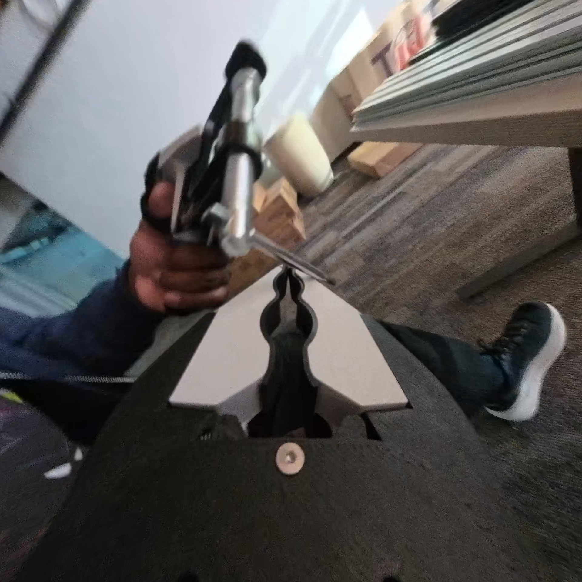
the surface at column 60, row 107 range from camera - 2.718 metres
closer one (the surface at column 430, row 145, the surface at column 567, row 578) - The surface at column 567, row 578
dist the surface at column 430, row 145 to the surface at column 339, row 396 - 2.361 metres
